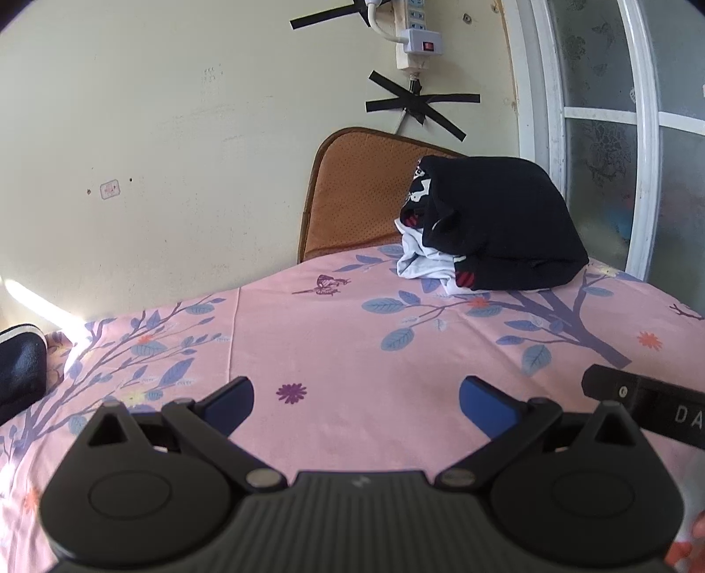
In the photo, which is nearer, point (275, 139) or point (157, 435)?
point (157, 435)

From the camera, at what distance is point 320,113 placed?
44.1 cm

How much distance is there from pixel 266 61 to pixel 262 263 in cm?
32.7

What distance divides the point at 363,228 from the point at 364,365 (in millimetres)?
294

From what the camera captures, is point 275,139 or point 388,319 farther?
point 275,139

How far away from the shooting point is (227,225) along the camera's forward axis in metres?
0.464

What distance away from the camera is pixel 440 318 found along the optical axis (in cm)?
33.5

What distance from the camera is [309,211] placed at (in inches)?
19.55

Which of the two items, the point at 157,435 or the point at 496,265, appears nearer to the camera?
the point at 157,435

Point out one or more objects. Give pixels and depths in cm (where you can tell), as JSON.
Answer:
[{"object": "pink flowered sheet", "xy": [353, 335], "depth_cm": 33.2}, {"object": "power strip", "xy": [413, 40], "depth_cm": 36.7}, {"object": "brown perforated cushion", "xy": [357, 198], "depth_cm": 50.1}, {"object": "white-framed frosted window", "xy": [639, 132]}]

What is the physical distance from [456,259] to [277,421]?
25.0 cm

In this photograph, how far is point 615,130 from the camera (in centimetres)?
38.7

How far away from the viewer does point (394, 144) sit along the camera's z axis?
1.590 feet

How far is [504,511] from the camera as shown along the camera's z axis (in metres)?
0.045

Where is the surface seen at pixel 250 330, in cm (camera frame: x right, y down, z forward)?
(-13.0, 3.3, 37.2)

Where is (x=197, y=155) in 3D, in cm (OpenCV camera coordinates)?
(-23.9, -21.6, 40.4)

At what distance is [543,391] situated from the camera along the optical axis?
223 mm

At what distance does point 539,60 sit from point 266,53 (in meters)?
0.526
